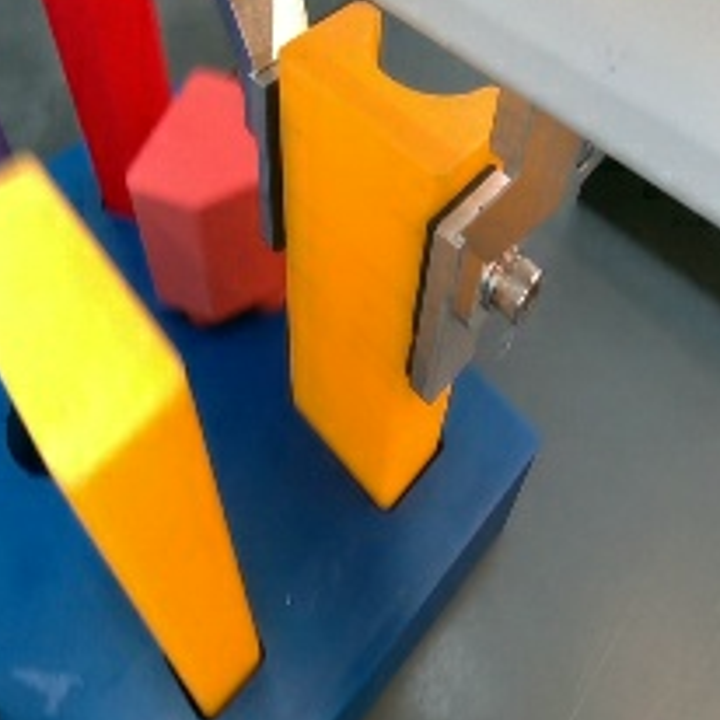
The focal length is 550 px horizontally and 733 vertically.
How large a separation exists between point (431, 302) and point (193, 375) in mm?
116

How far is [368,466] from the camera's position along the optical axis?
17.0cm

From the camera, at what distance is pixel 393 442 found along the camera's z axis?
0.157 meters

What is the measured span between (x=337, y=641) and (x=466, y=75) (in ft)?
1.083

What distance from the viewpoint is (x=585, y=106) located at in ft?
0.232

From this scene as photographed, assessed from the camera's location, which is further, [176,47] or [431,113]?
[176,47]

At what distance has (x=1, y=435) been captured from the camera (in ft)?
0.605

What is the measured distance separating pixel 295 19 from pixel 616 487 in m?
0.200

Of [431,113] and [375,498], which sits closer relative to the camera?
[431,113]

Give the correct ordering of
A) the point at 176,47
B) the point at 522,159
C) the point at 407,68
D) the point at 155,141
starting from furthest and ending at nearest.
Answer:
the point at 407,68, the point at 176,47, the point at 155,141, the point at 522,159

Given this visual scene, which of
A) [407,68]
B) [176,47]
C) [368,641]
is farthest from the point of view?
[407,68]

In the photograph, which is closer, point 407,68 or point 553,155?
point 553,155

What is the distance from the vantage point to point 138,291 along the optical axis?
219 millimetres

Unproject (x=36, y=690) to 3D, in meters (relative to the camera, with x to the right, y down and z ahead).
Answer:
(-0.092, 0.070, 0.146)

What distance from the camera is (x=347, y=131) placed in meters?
0.119

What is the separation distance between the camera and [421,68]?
39.9 centimetres

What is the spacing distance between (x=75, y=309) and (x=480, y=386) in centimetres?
15.3

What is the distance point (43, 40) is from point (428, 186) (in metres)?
0.299

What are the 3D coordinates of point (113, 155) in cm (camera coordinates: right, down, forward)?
(-10.0, -6.3, 22.0)

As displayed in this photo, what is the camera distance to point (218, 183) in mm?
174

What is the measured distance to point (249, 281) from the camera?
198 mm

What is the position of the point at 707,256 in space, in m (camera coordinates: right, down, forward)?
(0.193, -0.043, 0.317)
